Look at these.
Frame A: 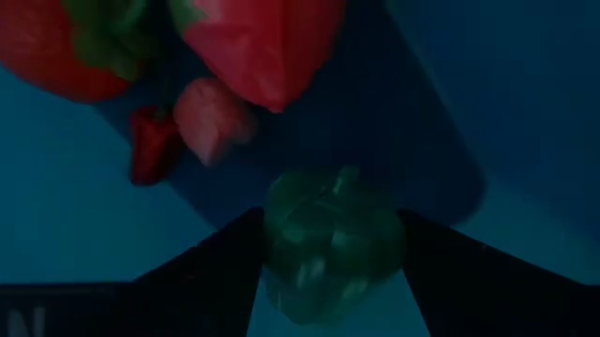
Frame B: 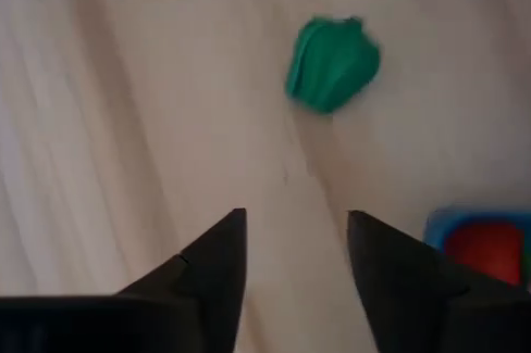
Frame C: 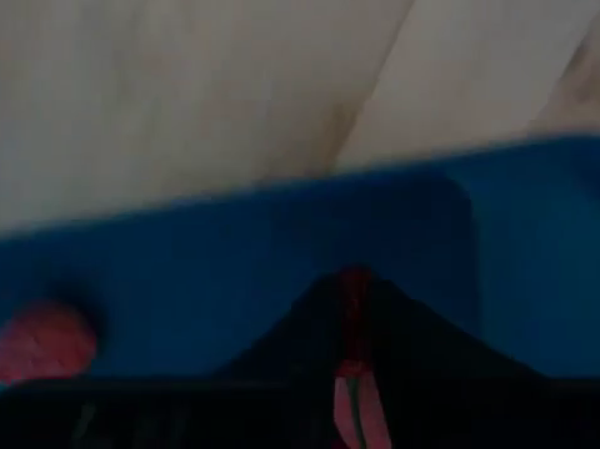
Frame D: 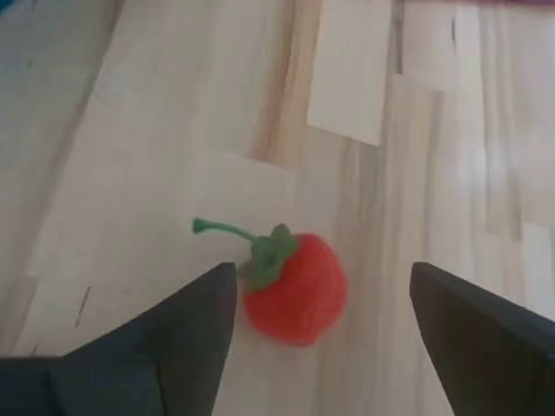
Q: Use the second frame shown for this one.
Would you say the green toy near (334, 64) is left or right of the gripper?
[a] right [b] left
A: a
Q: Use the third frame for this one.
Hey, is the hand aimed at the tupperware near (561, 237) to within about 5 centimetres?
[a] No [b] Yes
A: a
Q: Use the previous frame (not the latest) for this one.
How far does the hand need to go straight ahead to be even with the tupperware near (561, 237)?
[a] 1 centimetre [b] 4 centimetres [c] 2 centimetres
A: c
